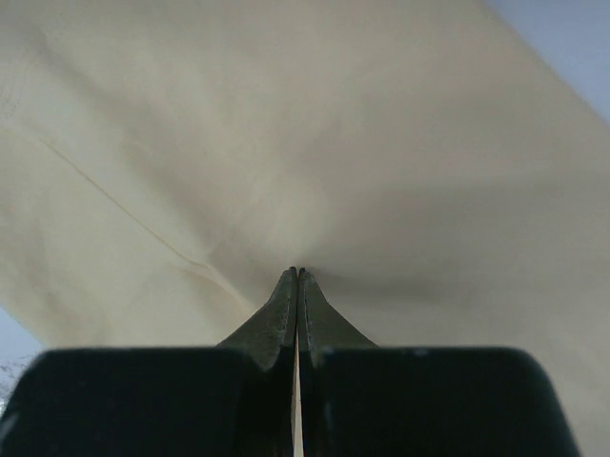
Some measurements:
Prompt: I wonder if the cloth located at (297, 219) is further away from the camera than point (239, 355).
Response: yep

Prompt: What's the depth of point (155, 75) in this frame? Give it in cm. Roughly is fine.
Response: 15

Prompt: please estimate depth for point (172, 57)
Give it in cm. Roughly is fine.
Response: 15

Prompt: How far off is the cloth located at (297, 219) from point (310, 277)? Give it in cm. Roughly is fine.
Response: 3

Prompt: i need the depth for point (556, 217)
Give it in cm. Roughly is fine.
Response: 15

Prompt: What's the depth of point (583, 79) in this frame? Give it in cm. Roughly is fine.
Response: 14

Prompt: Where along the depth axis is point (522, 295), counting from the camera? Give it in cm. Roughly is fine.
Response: 15

